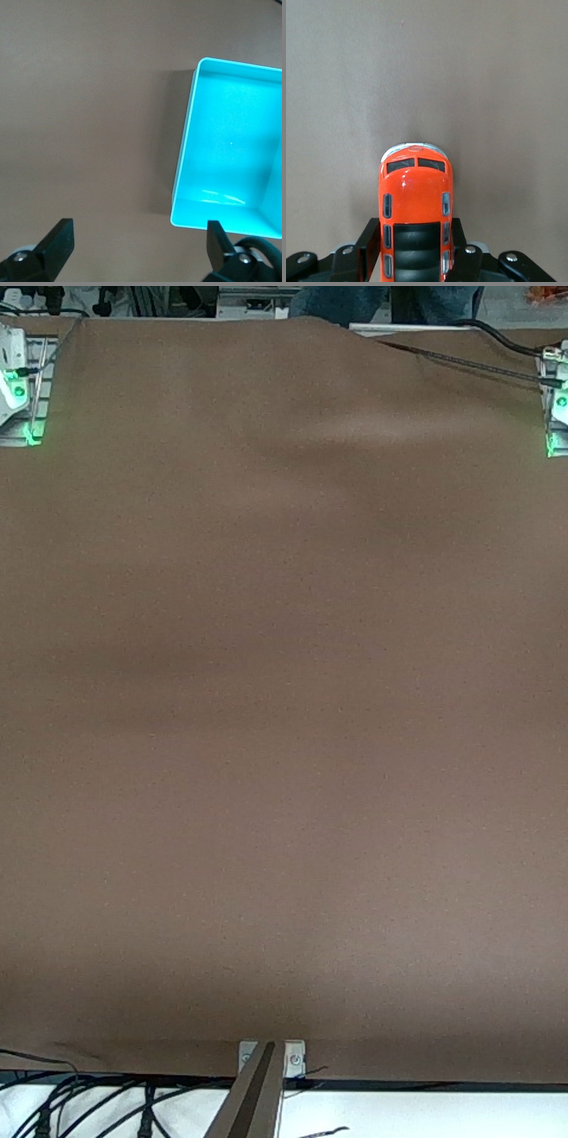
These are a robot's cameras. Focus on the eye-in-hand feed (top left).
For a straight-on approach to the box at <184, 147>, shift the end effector 6 cm right and 2 cm up.
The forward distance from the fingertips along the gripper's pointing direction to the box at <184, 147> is 27 cm.
